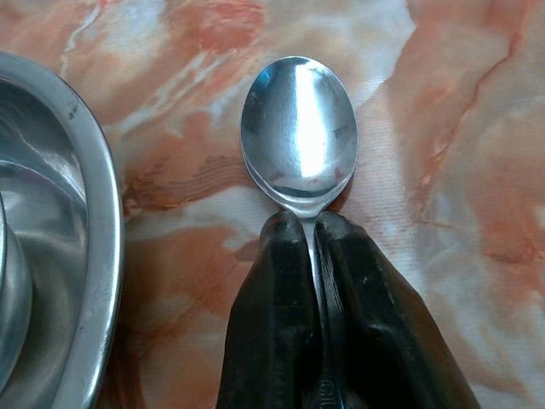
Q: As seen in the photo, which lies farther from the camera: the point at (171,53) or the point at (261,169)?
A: point at (171,53)
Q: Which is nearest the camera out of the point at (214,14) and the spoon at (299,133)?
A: spoon at (299,133)
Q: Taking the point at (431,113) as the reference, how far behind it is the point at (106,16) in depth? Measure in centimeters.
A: 6.0
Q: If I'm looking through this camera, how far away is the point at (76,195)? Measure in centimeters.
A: 12.8
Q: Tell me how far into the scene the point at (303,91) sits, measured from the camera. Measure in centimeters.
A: 12.6
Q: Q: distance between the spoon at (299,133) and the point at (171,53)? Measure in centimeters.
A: 9.0
